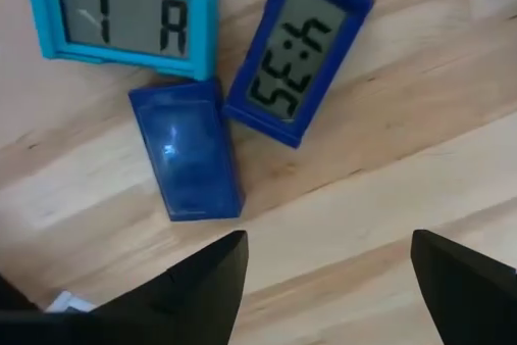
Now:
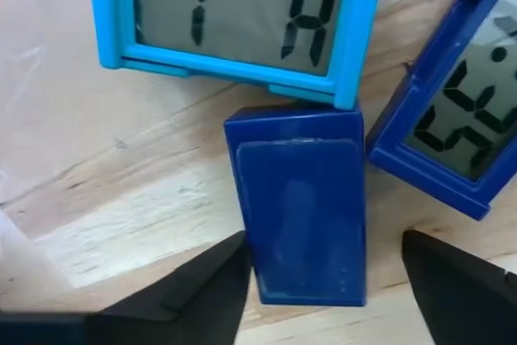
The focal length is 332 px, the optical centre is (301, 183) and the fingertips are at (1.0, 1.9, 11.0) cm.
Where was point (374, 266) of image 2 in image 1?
[253, 195]
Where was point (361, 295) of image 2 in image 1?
[237, 209]
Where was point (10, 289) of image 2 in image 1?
out of view
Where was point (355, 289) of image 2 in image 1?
[229, 204]
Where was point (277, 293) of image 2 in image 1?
[180, 212]
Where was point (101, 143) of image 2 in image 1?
[49, 115]
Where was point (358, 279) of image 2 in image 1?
[231, 198]
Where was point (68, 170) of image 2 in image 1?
[27, 135]
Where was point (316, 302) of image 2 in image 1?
[207, 217]
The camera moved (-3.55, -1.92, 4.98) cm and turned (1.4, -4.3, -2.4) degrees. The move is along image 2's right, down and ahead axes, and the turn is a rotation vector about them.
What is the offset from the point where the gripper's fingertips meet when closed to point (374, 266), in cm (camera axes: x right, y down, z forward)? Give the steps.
Match in image 1: (253, 195)
Lens distortion: small
Corrected for the turn = (253, 195) rotated by (-1.4, 4.3, 2.4) degrees = (278, 202)
Shift in x = 278 - 374 = -96 px
Pixels from centre = 278 - 301 = -23 px
Depth = (focal length * move right - pixels from centre * move ahead) / shift = (332 * (-3.55) - (-23) * 4.98) / (-96) = (-1178.6 - (-114.54)) / (-96) = -1064.06 / (-96) = 11.1 cm
Right of the camera = (x - centre x) * depth / focal length = (374 - 301) * 11.1 / 332 = 2.4 cm
Down from the camera = (y - centre y) * depth / focal length = (266 - 183) * 11.1 / 332 = 2.8 cm
From the fingertips = (right, down, depth) - fingertips = (2.4, 2.8, 11.1) - (1.0, 1.9, 11.0) = (1.4, 0.9, 0.1) cm
If I closed now, would that point be between the fingertips? yes
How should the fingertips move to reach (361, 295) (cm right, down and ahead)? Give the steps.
Match in image 1: (237, 209)
Lens distortion: small
Corrected for the turn = (237, 209) rotated by (-1.4, 4.3, 2.4) degrees = (261, 215)
Shift in x = 261 - 361 = -100 px
Pixels from centre = 261 - 301 = -40 px
Depth = (focal length * move right - pixels from centre * move ahead) / shift = (332 * (-3.55) - (-40) * 4.98) / (-100) = (-1178.6 - (-199.2)) / (-100) = -979.4 / (-100) = 9.8 cm
Right of the camera = (x - centre x) * depth / focal length = (361 - 301) * 9.8 / 332 = 1.8 cm
Down from the camera = (y - centre y) * depth / focal length = (295 - 183) * 9.8 / 332 = 3.3 cm
From the fingertips = (right, down, depth) - fingertips = (1.8, 3.3, 9.8) - (1.0, 1.9, 11.0) = (0.8, 1.4, -1.2) cm
If I closed now, would that point be between the fingertips? yes
